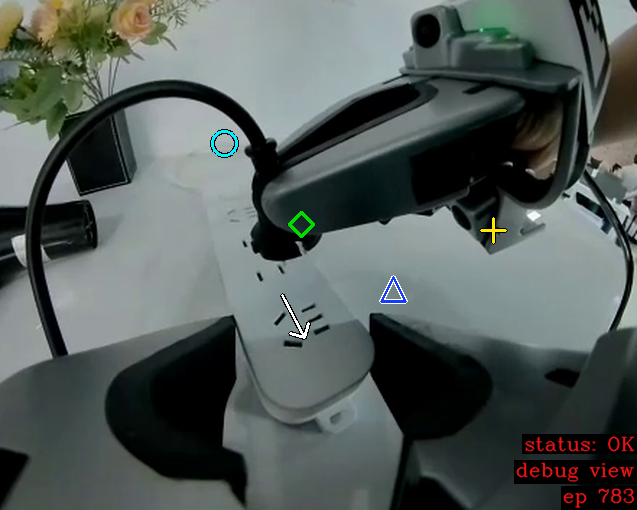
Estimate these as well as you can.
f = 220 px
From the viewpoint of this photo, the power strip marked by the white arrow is 3.4in away.
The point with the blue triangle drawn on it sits 7.3in from the camera.
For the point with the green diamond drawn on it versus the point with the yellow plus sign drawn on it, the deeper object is the point with the yellow plus sign drawn on it.
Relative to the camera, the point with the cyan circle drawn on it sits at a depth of 15.1in.
